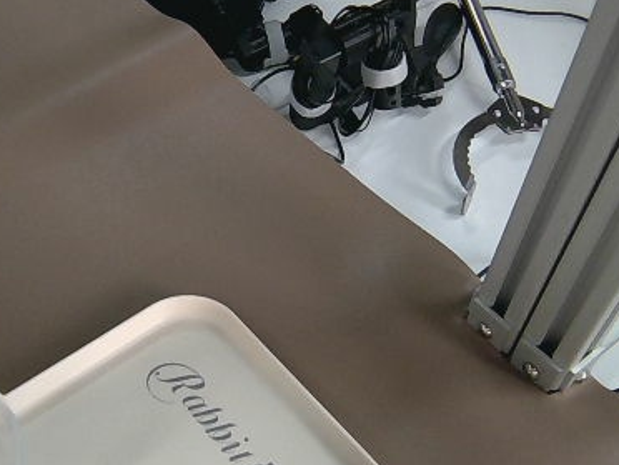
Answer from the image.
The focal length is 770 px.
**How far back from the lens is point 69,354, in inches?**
Looks like 17 in.

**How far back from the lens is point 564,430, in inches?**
Looks like 16 in.

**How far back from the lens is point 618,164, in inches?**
Looks like 13 in.

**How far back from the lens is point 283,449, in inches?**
Looks like 15 in.

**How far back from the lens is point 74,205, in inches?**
Looks like 20 in.

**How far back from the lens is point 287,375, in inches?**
Looks like 16 in.

